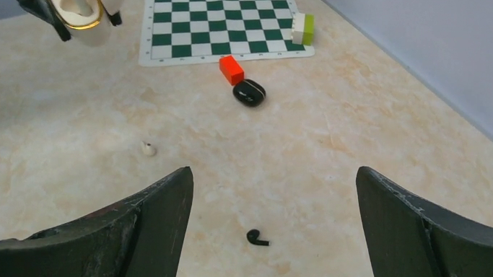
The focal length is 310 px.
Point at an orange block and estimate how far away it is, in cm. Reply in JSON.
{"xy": [231, 69], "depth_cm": 54.5}
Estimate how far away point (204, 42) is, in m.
0.617
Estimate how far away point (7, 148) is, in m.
0.440
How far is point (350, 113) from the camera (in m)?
0.546
